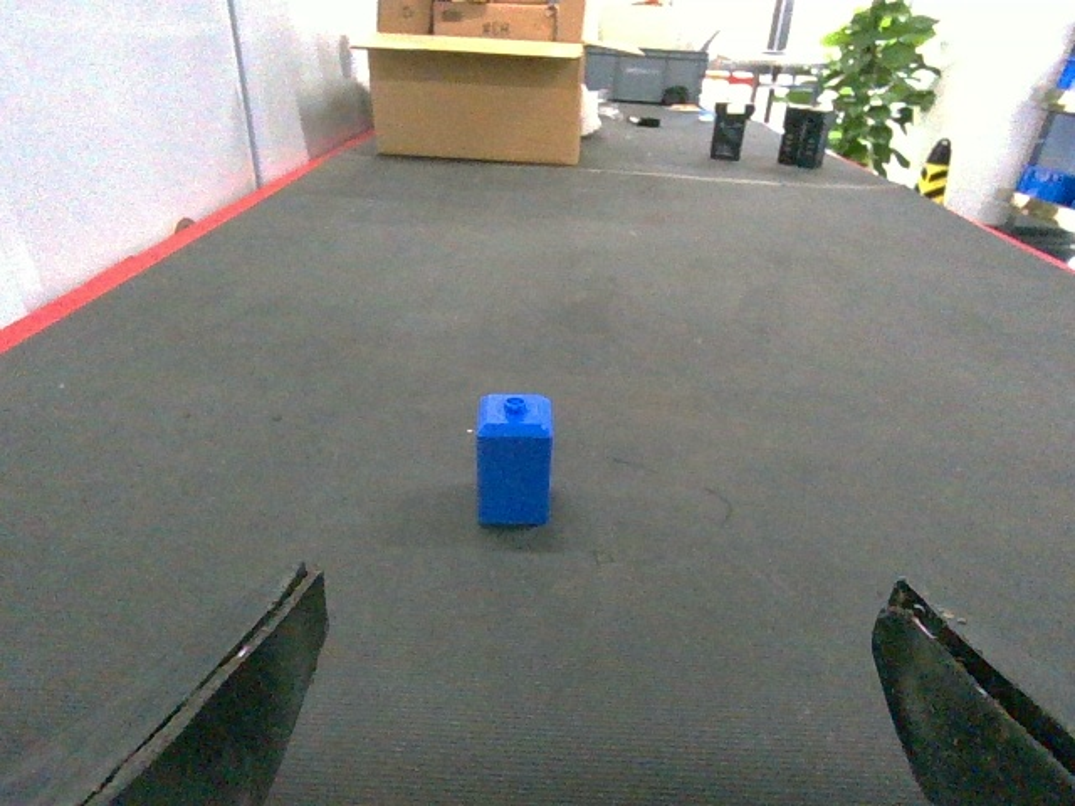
1. Estimate the physical length of the small bright blue plastic block from the picture. Answer in centimeters.
8.2 cm
2. For a two-finger grasp, how wide is the small bright blue plastic block, in centimeters?
4.3 cm
3. How far is the small bright blue plastic block from me, looking through this camera, in centimeters?
40.2 cm
